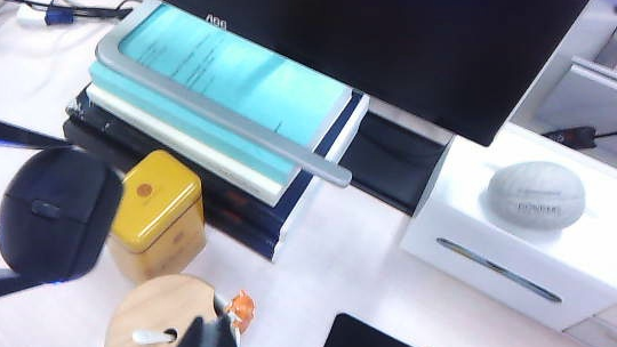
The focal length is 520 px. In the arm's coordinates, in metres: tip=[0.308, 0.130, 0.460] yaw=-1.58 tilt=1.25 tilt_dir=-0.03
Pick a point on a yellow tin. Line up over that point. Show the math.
Yellow tin: at (158, 199)
Spot straight below the gripper: below the image
Gap right in the image ≈ -0.068 m
Gap up in the image ≈ 0.200 m
Image right, in the arm's axes = (cos(yaw), sin(yaw)) = (cos(-1.58), sin(-1.58)) = (-0.009, -1.000)
Image up, in the arm's axes = (-sin(yaw), cos(yaw)) = (1.000, -0.009)
Move = gap right * image right + gap up * image up = -0.068 * (-0.009, -1.000) + 0.200 * (1.000, -0.009) = (0.201, 0.066) m
Goal = tip + move = (0.308, 0.130) + (0.201, 0.066) = (0.509, 0.196) m
Distance to move = sqrt(0.201^2 + 0.066^2) = 0.212 m
Lined up to begin with (within 0.02 m)? 0.212 >= 0.02, so no
